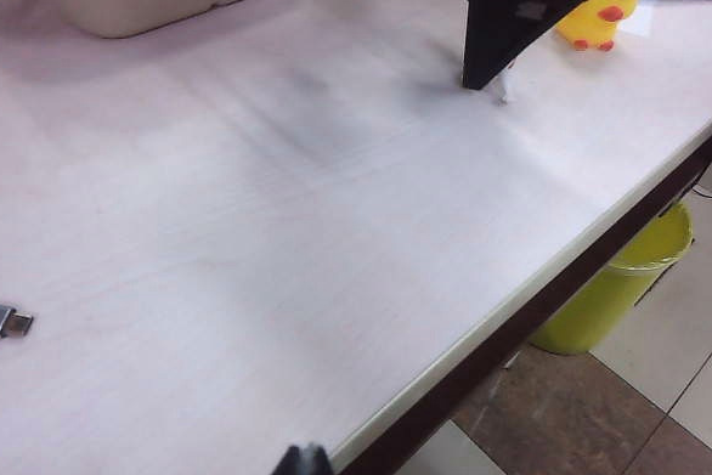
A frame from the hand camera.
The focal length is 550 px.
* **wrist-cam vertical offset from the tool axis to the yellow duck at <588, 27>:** 3.3 centimetres up
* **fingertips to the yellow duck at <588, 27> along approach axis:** 28.5 centimetres
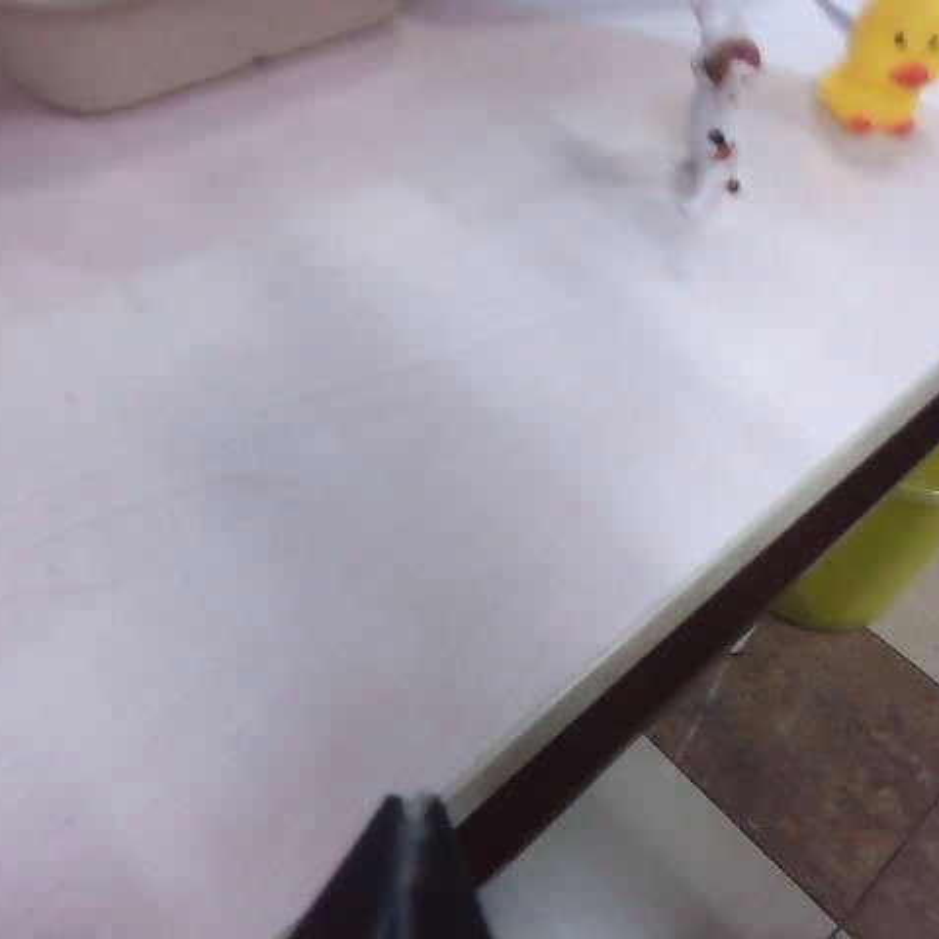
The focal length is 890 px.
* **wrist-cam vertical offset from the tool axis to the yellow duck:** 5.9 centimetres up
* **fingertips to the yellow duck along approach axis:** 27.7 centimetres
